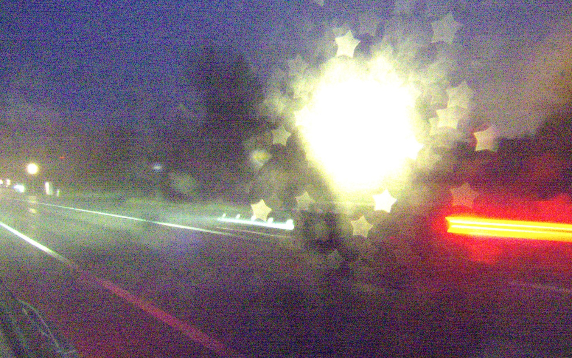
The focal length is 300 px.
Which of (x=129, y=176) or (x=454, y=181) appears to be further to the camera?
(x=129, y=176)

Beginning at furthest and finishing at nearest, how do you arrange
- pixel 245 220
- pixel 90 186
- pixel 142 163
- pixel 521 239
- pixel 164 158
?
pixel 90 186, pixel 142 163, pixel 164 158, pixel 245 220, pixel 521 239

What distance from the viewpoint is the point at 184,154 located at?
41.5 meters

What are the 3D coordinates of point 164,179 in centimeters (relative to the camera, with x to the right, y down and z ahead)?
(-1503, 14, 3816)

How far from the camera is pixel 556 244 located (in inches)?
97.0

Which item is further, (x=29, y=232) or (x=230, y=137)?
(x=230, y=137)

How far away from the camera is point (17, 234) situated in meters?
9.21

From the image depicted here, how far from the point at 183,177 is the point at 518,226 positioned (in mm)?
36878

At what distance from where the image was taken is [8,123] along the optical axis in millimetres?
3091

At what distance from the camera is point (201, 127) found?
41.2 meters

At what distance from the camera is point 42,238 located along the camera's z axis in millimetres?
8506

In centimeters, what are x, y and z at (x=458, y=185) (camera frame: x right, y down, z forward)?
(184, 8, 308)

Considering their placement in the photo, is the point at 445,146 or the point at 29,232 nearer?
the point at 29,232

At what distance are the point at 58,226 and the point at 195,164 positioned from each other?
29479 millimetres

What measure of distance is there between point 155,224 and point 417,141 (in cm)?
6019

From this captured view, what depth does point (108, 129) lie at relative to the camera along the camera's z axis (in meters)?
61.5

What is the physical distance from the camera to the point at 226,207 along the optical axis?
1571cm

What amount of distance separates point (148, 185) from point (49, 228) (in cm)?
2899

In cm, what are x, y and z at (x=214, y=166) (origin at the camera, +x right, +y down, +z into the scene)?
(-900, -153, 3985)

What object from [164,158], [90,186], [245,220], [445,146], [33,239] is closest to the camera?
[33,239]

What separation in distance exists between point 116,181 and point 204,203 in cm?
2797

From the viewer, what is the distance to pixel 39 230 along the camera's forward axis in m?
9.98

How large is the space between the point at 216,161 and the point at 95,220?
28.2 m
